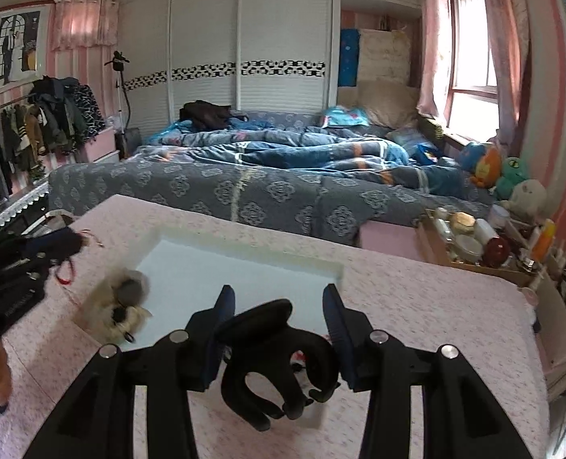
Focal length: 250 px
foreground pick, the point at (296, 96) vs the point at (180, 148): point at (180, 148)
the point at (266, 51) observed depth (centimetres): 209
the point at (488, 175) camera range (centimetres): 84
